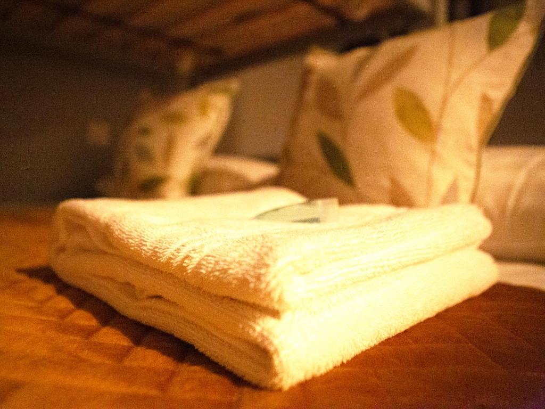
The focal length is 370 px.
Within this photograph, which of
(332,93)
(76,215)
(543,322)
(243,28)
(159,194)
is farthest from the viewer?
(243,28)

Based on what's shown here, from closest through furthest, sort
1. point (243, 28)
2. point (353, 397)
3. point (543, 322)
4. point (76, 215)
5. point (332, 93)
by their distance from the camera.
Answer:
point (353, 397), point (543, 322), point (76, 215), point (332, 93), point (243, 28)

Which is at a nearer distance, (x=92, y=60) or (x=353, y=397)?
(x=353, y=397)

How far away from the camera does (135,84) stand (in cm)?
204

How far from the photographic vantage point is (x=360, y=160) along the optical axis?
72 cm

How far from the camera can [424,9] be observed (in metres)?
1.10

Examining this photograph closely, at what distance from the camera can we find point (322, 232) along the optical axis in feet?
1.14

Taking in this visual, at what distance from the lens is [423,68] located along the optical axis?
0.70m

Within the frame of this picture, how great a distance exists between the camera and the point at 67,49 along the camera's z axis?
174 cm

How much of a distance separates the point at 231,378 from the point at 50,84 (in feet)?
6.28

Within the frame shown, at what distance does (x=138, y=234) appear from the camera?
393mm

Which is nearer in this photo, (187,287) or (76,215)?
(187,287)

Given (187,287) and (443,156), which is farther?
(443,156)

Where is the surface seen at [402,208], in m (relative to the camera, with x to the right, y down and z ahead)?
(0.23, 0.01, 0.65)

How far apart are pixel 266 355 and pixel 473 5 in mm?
1184

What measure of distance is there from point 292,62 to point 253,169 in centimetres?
65

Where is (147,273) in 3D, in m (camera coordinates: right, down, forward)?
(-0.13, 0.07, 0.38)

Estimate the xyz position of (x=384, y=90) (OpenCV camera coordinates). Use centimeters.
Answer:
(22, -22, 72)

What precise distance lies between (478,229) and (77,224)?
0.57m

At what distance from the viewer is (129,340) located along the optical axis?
363 mm

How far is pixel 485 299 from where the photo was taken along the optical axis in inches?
19.6

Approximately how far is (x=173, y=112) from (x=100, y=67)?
94 cm

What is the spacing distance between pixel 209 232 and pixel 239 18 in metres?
1.23
